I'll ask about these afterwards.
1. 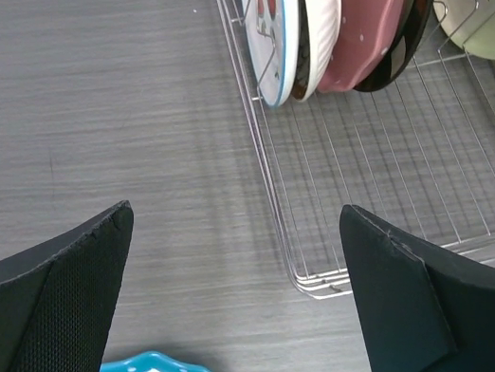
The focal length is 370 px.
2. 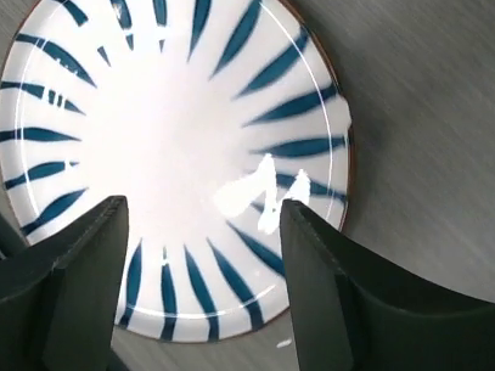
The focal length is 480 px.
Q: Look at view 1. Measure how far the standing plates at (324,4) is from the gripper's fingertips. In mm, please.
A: Approximately 184 millimeters
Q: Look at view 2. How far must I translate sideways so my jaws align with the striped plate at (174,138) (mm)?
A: 16 millimeters to the left
